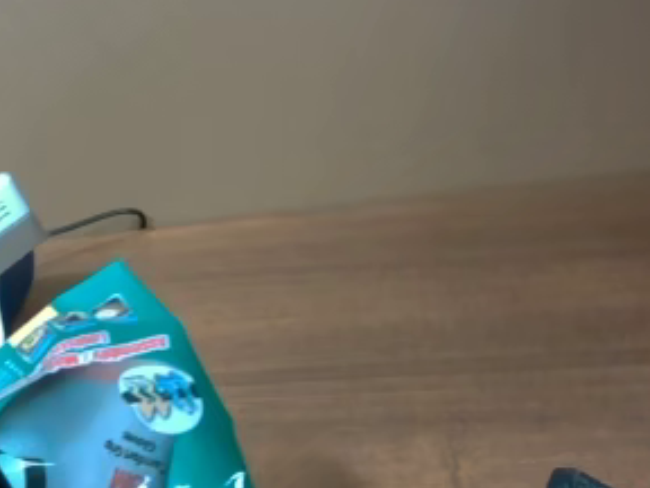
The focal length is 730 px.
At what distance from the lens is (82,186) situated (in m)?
0.61

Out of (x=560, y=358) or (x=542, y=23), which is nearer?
(x=560, y=358)

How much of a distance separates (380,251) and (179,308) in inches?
6.22

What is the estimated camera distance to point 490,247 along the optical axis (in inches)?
22.15

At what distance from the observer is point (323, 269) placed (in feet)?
1.79

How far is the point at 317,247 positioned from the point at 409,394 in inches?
7.54

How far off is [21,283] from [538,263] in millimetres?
364

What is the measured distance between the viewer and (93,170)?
60.9cm

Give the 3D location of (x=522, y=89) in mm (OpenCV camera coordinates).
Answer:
(153, -123, 620)

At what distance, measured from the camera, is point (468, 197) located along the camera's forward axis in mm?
644

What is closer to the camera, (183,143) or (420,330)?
(420,330)

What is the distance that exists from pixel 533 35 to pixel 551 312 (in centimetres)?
23.7

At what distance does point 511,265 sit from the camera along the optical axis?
536 mm

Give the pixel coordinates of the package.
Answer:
(145,462)

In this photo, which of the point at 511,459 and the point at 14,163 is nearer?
the point at 511,459

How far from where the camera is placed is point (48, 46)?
55.8 cm

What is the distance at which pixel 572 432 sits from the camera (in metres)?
0.38

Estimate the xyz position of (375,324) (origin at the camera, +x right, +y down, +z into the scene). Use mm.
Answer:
(29, 50, 477)
